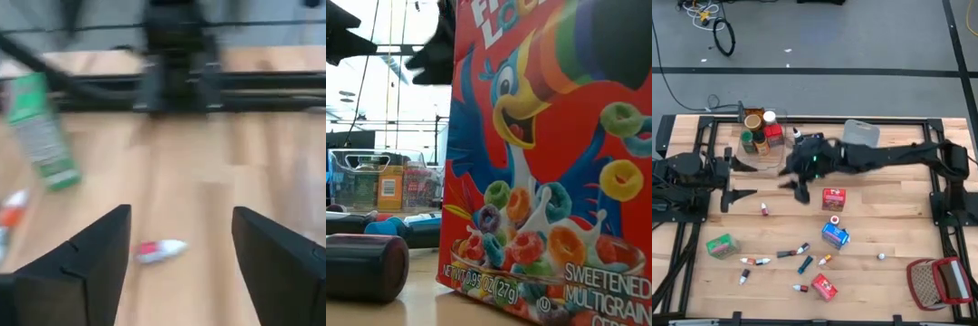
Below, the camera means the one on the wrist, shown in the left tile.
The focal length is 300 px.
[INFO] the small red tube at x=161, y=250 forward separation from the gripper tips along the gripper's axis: 0.150 metres.
